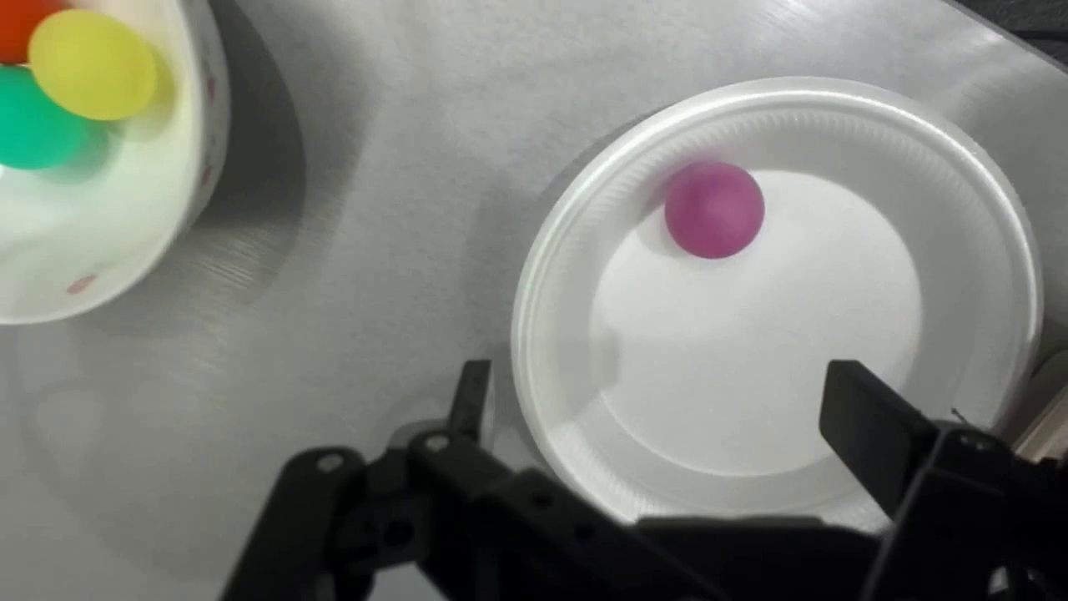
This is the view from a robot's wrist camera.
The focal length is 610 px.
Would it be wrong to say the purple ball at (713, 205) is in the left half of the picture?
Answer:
Yes
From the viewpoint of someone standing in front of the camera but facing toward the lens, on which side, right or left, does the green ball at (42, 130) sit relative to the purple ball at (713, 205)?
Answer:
Right
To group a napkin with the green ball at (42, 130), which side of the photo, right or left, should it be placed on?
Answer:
Left
